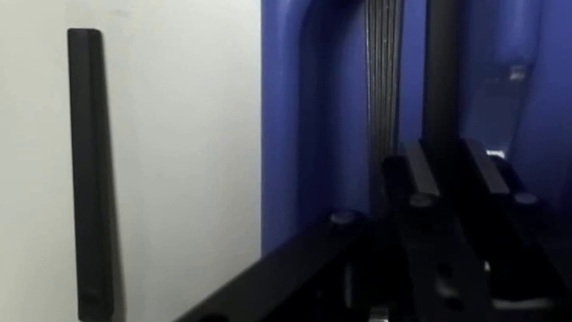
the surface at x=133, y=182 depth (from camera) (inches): 8.7
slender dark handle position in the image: x=444, y=36
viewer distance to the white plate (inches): White plate not found.
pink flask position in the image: Not in this picture.
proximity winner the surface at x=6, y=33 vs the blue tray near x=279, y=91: blue tray near x=279, y=91
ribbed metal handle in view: 1.
